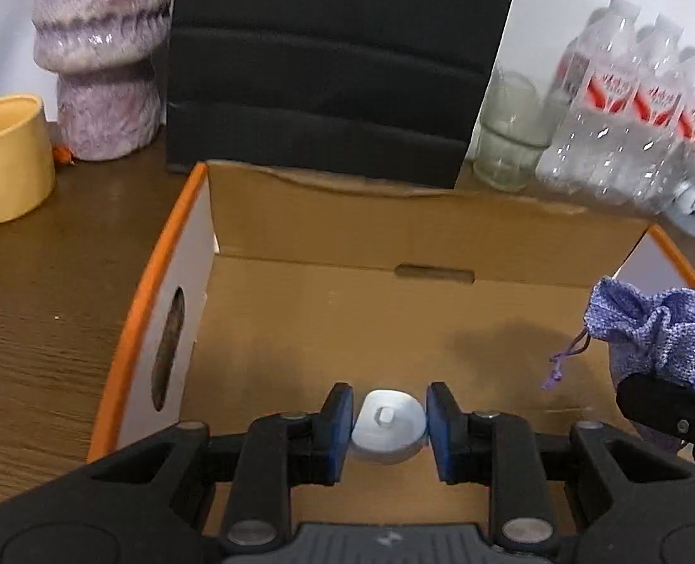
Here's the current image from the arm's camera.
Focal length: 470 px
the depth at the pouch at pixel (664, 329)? 14.2 centimetres.
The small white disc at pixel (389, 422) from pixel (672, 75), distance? 49.0 centimetres.
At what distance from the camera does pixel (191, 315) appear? 25.3 centimetres.
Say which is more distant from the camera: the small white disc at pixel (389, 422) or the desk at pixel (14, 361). The desk.
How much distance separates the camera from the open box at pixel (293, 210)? 29.8 centimetres.
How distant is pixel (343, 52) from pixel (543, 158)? 25.2 centimetres.
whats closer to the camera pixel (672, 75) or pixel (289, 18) Pixel (289, 18).
